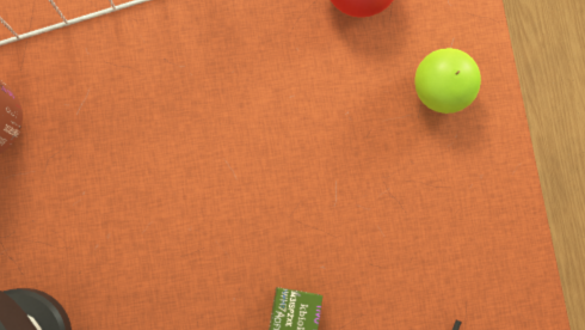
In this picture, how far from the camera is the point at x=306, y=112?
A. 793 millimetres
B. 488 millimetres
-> A.
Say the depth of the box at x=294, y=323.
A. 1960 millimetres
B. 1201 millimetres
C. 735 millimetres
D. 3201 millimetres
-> C.
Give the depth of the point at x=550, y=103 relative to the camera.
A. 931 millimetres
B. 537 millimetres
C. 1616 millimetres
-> C.
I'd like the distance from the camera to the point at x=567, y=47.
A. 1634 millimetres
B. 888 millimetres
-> A.
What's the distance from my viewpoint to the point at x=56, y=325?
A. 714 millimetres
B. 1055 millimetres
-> A.
